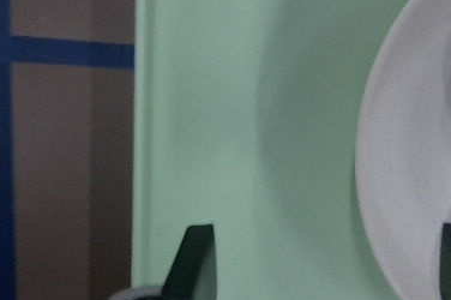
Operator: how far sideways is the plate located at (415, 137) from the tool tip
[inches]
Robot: 1.6 in to the right
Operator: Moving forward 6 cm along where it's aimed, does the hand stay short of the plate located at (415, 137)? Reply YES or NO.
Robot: YES
